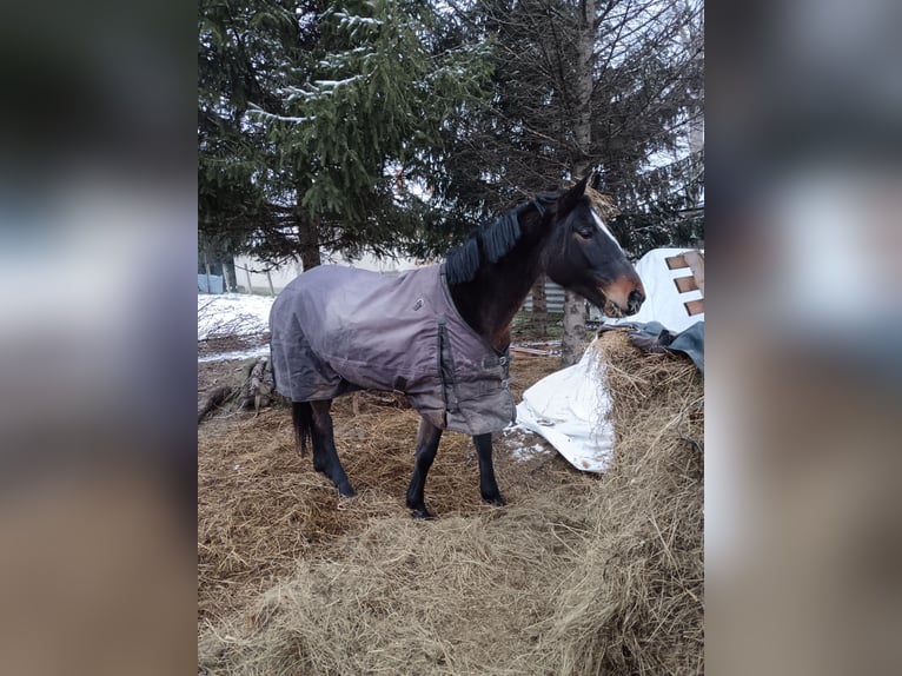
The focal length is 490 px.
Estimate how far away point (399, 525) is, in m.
3.09
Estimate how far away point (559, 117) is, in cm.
304.1
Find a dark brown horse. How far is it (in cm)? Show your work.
Position in the image: (439, 331)
Endpoints: (294, 405), (612, 239)
Apparent size = √((612 − 294)² + (405 − 239)²) = 359 px
True size ≈ 224.8 cm
Depth = focal length × true size / apparent size = 490 × 224.8 / 359 = 306.8 cm
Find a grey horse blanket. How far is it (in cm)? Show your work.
Position in the image: (388, 345)
Endpoints: (272, 307), (508, 388)
Apparent size = √((508 − 272)² + (388 − 307)²) = 250 px
True size ≈ 158.2 cm
Depth = focal length × true size / apparent size = 490 × 158.2 / 250 = 310.1 cm
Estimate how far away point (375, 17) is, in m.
2.75
